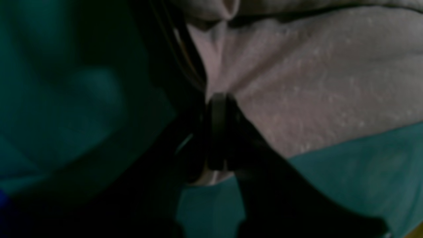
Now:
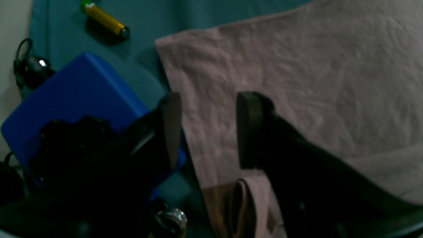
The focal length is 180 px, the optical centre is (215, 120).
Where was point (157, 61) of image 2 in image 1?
out of view
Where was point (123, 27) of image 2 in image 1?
out of view
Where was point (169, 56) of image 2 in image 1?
out of view
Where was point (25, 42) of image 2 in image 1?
out of view
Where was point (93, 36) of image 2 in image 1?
out of view
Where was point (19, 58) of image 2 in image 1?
out of view
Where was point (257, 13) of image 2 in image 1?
out of view
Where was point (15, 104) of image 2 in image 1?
out of view
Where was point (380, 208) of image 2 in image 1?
on the gripper
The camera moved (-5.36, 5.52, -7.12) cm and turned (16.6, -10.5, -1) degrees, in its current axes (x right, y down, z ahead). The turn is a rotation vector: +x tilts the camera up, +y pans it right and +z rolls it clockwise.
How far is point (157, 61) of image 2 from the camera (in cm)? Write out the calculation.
Same point in image 1: out of view, so can't triangulate
Depth ≈ 18.2 cm
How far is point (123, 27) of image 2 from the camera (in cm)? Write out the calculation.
Same point in image 1: out of view, so can't triangulate
Depth ≈ 17.4 cm
